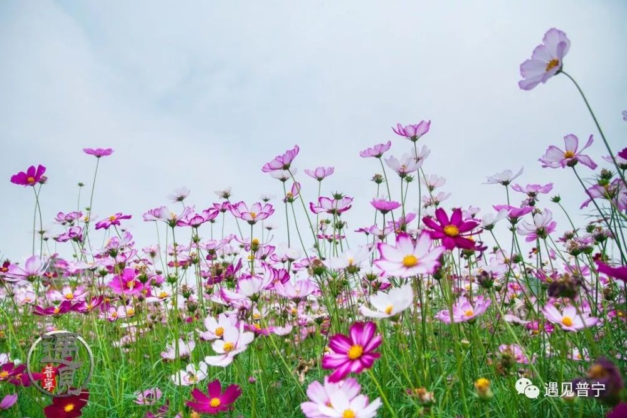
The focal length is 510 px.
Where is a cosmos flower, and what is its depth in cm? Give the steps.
Pixel: (409, 256)
Edges: (374, 261), (443, 251)
Apparent size = sqrt((443 - 374)^2 + (261 - 251)^2) = 70 px
Actual size: about 7.3 cm
Depth = focal length * actual size / apparent size = 510 * 7.3 / 70 = 53.2 cm
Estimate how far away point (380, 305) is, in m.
0.539
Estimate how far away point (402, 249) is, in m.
0.547
